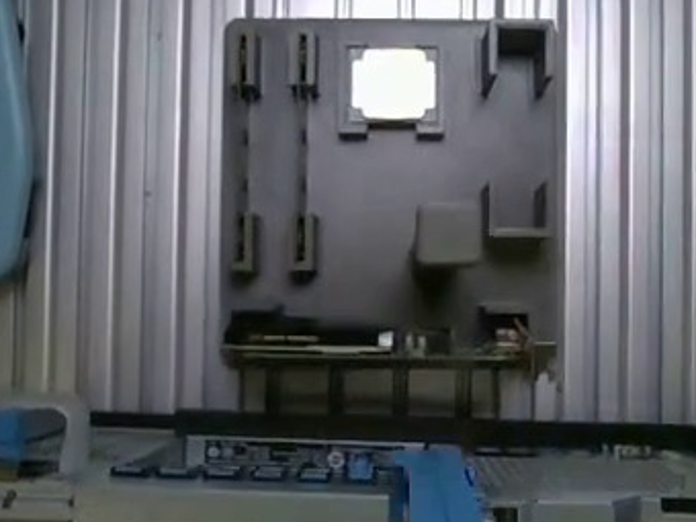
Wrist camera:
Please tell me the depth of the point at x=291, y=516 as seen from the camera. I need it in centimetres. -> 32.5
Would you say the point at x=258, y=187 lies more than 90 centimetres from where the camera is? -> no
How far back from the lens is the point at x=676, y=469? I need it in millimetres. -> 400
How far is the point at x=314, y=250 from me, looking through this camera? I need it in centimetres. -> 48.3
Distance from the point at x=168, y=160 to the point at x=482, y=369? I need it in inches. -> 9.2
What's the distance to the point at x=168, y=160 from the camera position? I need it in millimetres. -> 513
